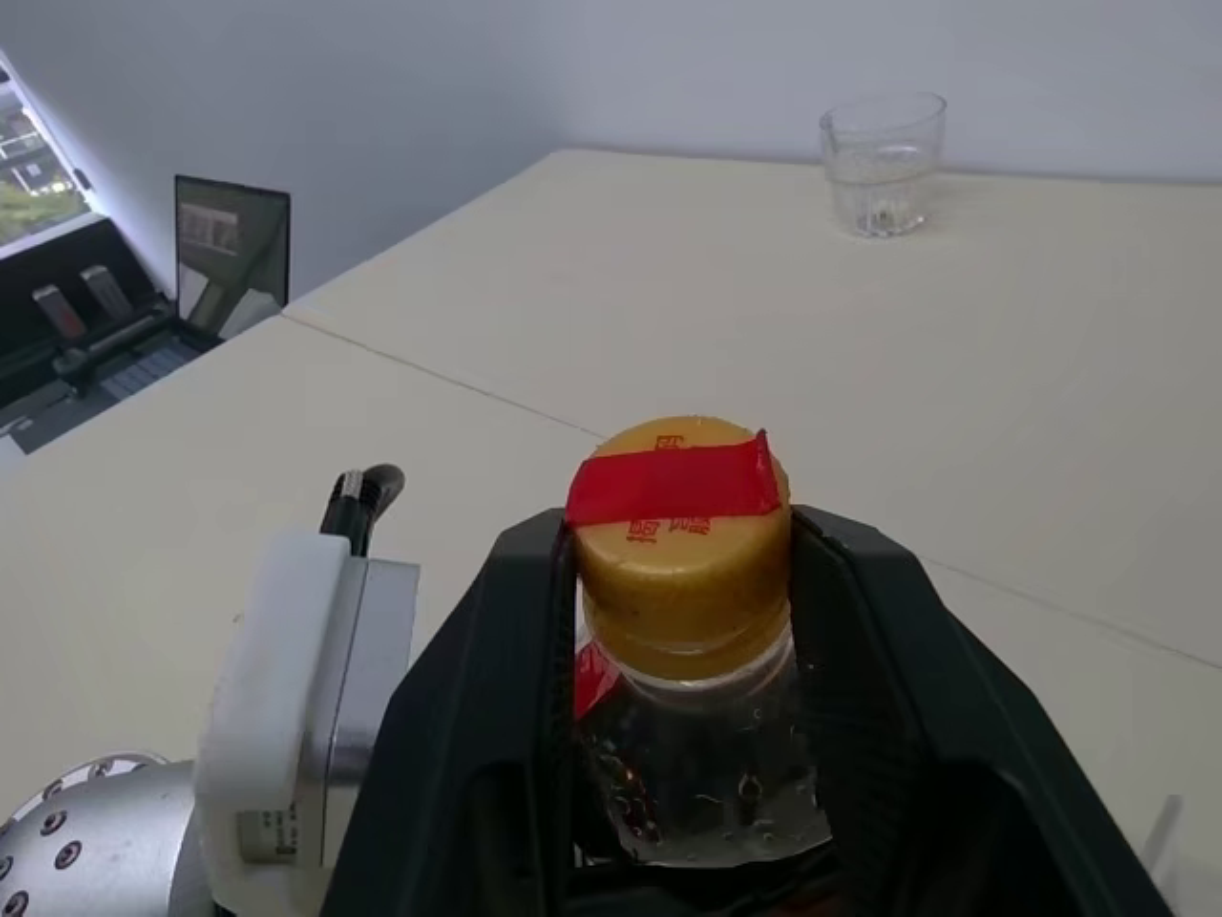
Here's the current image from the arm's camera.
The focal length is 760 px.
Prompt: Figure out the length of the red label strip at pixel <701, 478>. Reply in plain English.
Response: Judging from the image, the red label strip at pixel <701, 478> is about 0.026 m long.

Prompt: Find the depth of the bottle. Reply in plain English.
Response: Relative to the camera, the bottle sits at a depth of 0.099 m.

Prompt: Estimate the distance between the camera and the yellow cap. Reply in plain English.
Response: The scene depth at the yellow cap is 0.084 m.

